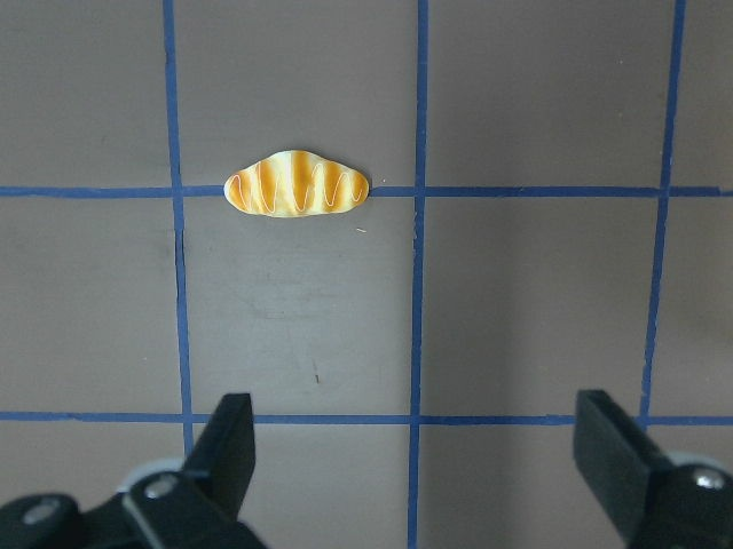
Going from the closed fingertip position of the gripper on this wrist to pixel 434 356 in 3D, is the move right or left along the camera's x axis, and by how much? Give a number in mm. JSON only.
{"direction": "right", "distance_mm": 49}

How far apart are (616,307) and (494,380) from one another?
14.4cm

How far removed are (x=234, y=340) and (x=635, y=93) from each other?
46.4 cm

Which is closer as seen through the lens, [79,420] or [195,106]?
[195,106]

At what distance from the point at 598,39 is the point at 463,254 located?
238 mm

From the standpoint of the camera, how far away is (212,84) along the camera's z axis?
0.514 meters

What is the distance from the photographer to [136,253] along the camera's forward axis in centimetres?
54.0

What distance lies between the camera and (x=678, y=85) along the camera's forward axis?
50.9 cm

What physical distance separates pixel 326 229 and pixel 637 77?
33.1 centimetres

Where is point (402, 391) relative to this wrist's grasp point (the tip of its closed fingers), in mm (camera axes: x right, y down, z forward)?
(16, 86, 401)

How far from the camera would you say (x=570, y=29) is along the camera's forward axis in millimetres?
502

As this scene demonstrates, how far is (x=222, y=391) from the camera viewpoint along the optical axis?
563mm

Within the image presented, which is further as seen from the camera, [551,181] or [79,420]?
[79,420]

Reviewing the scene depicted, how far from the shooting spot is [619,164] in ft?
1.709

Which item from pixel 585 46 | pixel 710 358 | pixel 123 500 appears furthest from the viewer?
pixel 710 358

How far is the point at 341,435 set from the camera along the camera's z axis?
56.8cm

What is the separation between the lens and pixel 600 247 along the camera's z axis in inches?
21.01

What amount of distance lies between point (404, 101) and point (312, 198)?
0.427 ft

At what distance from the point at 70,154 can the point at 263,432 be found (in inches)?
13.47

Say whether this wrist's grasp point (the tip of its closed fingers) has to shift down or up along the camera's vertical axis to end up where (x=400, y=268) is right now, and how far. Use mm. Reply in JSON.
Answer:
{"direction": "up", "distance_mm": 43}

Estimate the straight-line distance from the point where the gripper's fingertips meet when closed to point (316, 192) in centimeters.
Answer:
36.5

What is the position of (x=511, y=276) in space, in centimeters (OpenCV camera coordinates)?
(13.6, 0.3, 54.0)

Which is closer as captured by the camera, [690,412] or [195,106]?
[195,106]

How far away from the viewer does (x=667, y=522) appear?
82 mm

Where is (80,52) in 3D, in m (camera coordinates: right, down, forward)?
(-0.283, -0.212, 0.511)

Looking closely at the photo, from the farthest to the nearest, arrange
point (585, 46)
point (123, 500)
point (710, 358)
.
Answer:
1. point (710, 358)
2. point (585, 46)
3. point (123, 500)

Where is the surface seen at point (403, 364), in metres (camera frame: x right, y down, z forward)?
(0.029, 0.095, 0.556)
